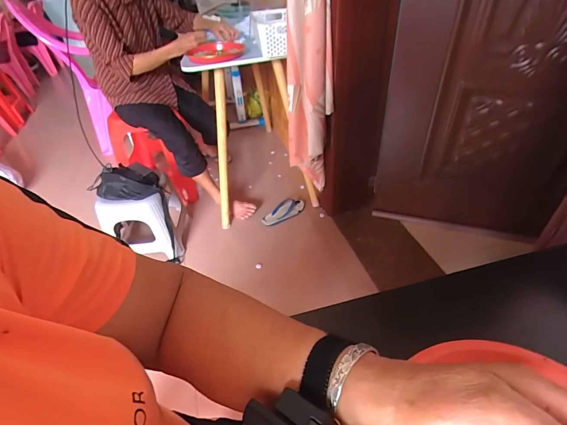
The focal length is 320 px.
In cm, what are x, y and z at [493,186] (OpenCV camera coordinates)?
(82.4, -10.3, 126.8)

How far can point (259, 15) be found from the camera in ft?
4.42

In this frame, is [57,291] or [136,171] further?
[136,171]

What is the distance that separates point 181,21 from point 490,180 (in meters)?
1.43

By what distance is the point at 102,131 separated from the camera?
81.87 inches

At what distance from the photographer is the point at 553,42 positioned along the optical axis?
2.975ft

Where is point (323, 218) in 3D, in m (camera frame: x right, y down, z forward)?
(0.197, 0.030, 1.573)

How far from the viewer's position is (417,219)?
1.53 meters

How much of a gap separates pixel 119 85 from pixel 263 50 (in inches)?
24.25

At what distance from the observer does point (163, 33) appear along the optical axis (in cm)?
158.5

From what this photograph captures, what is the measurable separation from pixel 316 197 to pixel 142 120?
0.92 meters

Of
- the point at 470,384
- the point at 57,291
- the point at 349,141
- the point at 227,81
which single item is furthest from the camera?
the point at 227,81

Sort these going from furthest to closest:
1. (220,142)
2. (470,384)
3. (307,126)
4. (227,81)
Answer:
(227,81), (220,142), (307,126), (470,384)

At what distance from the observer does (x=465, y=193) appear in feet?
4.41

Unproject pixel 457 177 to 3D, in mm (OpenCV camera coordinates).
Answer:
(704, -144, 1310)

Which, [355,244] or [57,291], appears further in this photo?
[355,244]

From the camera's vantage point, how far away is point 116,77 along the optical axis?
129.7 centimetres

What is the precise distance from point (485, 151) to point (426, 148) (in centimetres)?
21.2

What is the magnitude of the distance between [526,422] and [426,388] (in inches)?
1.69

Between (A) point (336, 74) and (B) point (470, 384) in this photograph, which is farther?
(A) point (336, 74)

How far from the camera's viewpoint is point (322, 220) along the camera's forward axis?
1.57 meters

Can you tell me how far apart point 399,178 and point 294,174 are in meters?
0.57

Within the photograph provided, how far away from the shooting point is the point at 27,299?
0.591 ft
